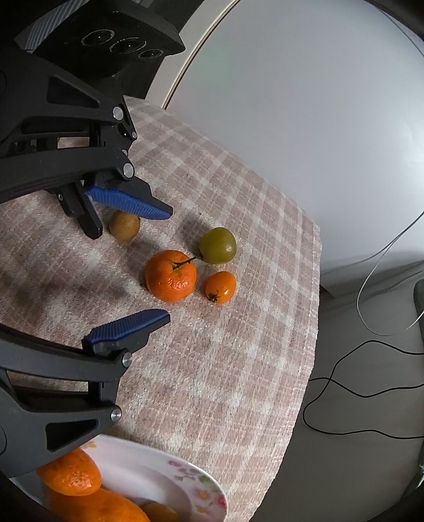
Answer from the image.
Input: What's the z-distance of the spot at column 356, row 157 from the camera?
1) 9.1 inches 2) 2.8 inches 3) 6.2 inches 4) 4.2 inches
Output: 1
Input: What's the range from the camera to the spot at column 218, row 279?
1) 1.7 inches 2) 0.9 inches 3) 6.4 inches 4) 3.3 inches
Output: 3
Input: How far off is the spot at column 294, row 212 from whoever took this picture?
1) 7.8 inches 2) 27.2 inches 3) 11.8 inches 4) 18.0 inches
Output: 3
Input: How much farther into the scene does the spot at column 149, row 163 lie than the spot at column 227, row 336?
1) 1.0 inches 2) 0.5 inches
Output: 1
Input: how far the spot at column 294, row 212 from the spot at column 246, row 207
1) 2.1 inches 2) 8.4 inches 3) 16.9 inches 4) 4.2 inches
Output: 4
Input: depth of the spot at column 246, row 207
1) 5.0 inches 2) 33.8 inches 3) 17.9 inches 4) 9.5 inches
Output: 4
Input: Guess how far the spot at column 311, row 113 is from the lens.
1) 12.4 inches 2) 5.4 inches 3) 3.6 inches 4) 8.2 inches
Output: 4
